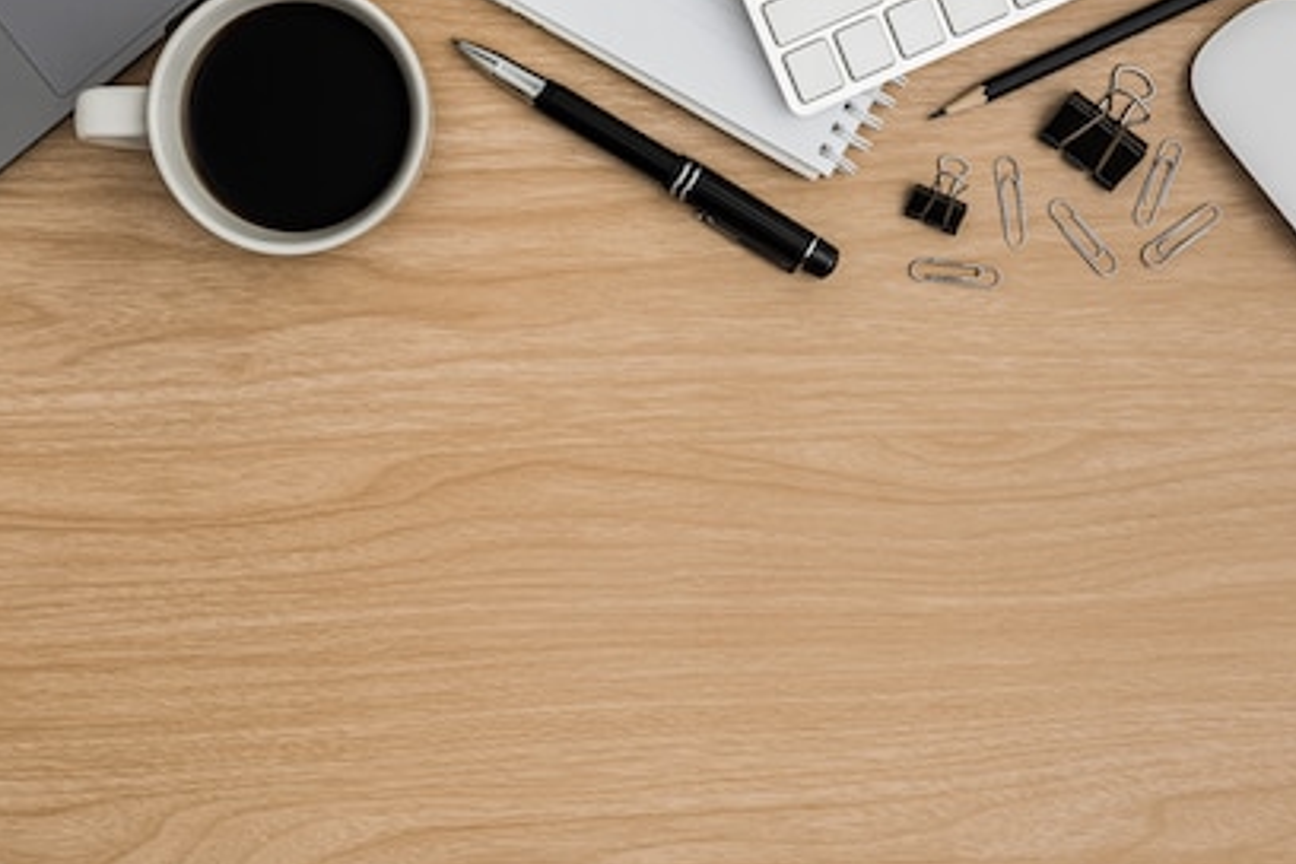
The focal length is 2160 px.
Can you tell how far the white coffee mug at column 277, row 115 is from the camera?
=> 0.711 meters
